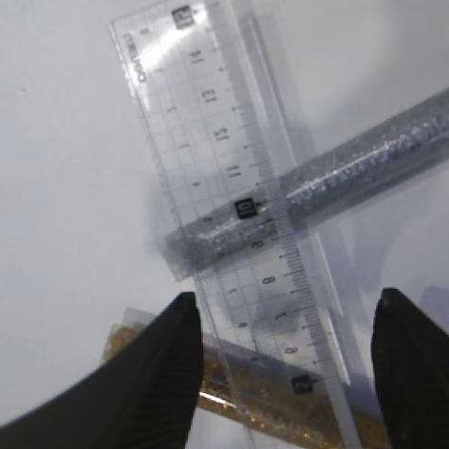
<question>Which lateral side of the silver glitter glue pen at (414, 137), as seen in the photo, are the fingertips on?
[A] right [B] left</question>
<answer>B</answer>
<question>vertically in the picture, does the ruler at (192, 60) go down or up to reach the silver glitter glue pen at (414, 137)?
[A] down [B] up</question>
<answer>A</answer>
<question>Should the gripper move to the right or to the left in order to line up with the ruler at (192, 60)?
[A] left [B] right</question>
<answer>A</answer>
